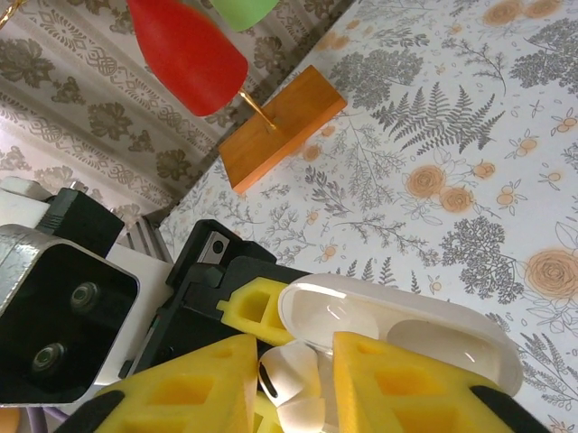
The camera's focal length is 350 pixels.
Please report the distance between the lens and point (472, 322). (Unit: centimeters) 7.6
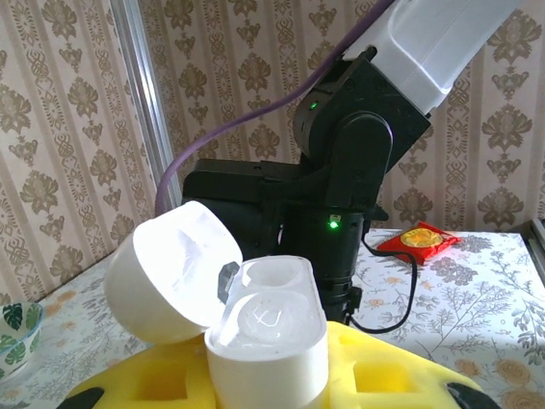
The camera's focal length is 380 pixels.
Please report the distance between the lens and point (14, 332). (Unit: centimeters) 47.9
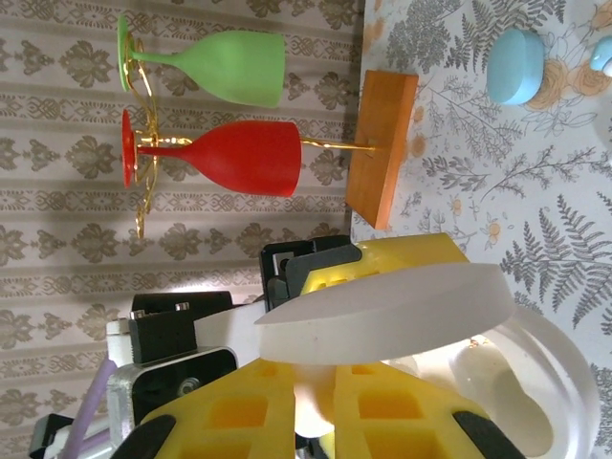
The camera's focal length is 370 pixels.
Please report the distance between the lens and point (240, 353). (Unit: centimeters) 16.6
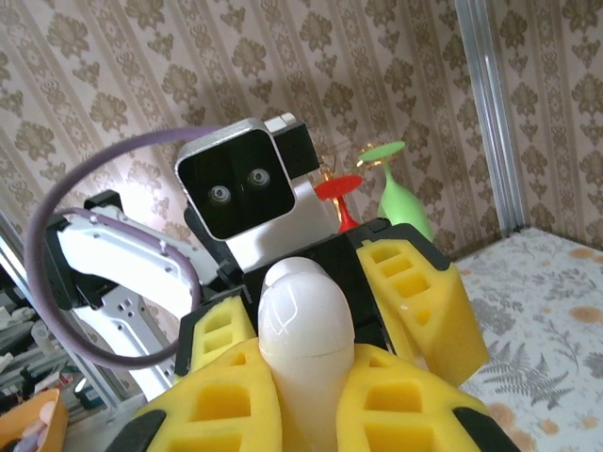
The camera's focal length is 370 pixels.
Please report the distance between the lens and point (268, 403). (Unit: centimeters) 6.5
